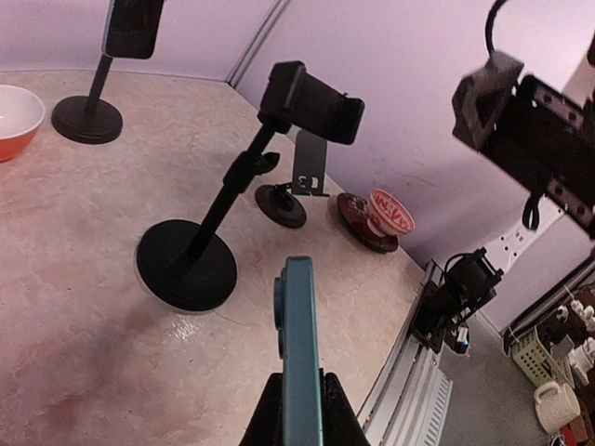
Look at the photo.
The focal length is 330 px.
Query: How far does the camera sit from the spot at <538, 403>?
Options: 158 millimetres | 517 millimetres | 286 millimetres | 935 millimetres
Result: 517 millimetres
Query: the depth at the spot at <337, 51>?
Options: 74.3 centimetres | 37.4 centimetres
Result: 74.3 centimetres
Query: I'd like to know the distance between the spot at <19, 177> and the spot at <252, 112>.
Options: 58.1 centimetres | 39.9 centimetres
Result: 58.1 centimetres
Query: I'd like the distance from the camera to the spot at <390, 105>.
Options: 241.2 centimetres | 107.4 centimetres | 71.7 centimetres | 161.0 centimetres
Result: 71.7 centimetres
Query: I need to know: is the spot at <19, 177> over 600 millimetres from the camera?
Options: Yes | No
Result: No
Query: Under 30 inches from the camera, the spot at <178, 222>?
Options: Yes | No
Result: Yes
